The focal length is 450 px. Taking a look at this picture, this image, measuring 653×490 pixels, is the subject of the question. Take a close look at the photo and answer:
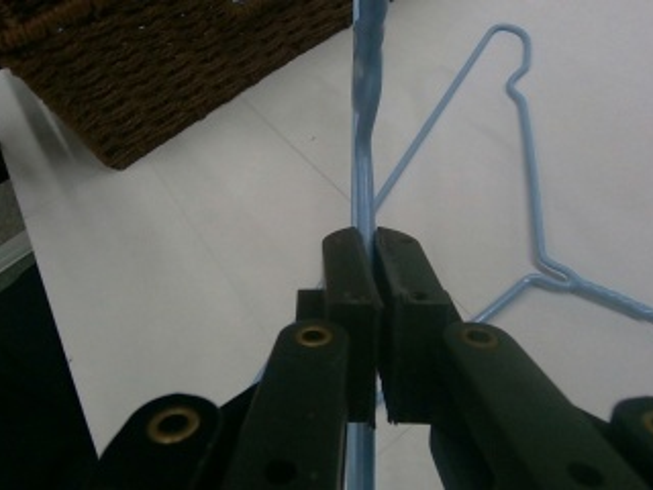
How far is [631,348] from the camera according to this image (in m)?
0.21

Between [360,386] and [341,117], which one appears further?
[341,117]

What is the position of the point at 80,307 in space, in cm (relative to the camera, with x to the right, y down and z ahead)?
(-16.2, 4.1, 29.1)

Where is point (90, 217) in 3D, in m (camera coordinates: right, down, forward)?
(-0.178, -0.021, 0.333)

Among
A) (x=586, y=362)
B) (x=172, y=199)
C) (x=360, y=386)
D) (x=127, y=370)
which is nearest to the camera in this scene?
(x=360, y=386)

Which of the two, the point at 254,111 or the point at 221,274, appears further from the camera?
the point at 254,111

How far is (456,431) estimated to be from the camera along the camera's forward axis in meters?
0.07

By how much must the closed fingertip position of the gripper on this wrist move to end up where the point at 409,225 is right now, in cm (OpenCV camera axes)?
(4.1, -1.8, 15.6)

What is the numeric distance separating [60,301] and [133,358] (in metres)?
0.08

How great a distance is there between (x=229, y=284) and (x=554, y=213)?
19.5 centimetres

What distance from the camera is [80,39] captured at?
280mm

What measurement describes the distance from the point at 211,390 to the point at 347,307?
0.621ft

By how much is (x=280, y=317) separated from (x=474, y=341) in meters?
0.19

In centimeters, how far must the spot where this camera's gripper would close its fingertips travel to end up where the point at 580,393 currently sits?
15.1

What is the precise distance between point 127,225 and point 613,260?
1.010ft

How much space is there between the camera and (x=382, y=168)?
29.6cm

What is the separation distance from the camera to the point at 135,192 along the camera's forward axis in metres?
0.34

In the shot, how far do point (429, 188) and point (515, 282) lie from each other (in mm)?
79

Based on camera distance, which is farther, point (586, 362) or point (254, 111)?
point (254, 111)

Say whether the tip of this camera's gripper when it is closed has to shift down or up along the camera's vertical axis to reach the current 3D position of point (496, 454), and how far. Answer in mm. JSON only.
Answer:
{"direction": "down", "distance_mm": 19}

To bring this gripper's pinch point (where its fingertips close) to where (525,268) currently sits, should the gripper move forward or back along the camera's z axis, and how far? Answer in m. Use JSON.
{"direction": "forward", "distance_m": 0.125}

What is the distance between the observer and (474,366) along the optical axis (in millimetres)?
64

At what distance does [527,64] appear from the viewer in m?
0.32

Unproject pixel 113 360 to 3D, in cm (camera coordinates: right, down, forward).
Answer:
(-12.7, 6.9, 26.4)

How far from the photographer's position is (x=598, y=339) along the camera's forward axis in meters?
0.21

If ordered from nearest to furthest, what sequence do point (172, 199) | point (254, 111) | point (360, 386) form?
point (360, 386), point (172, 199), point (254, 111)

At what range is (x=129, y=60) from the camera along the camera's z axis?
0.31m
